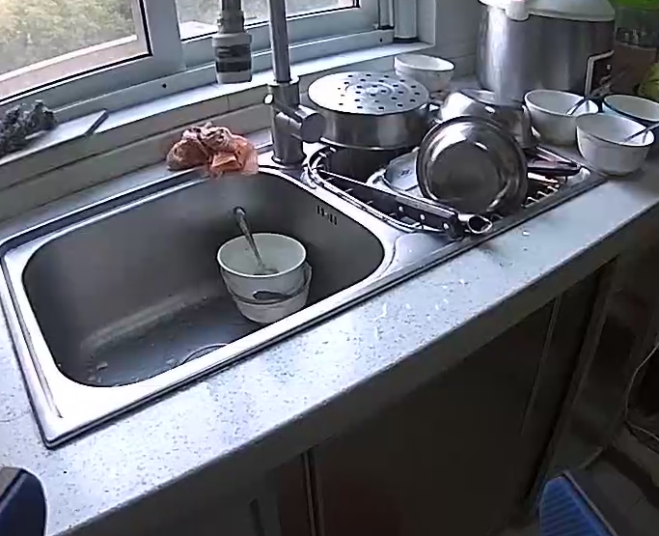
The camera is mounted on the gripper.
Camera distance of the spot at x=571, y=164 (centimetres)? 78.0 cm
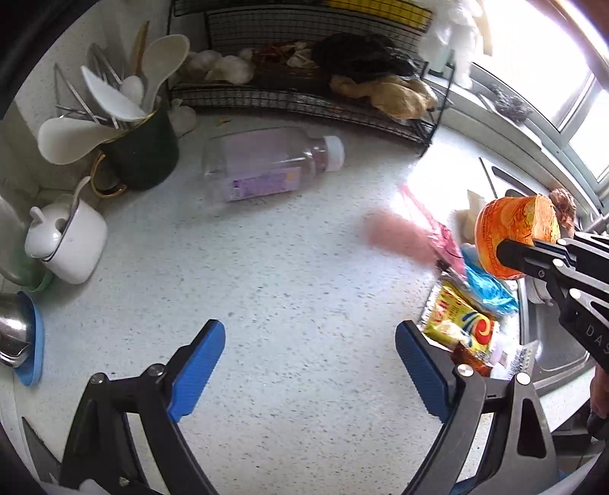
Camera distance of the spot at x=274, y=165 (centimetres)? 19.3 cm
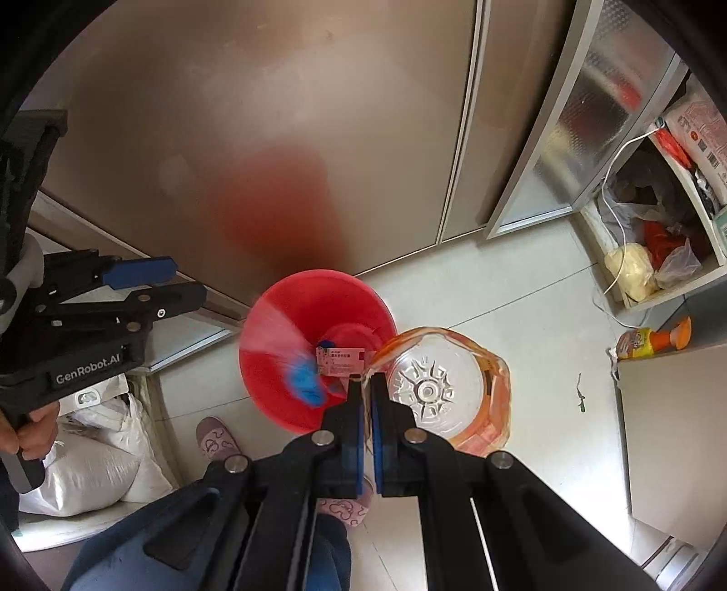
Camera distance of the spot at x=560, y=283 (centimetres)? 53.7 cm
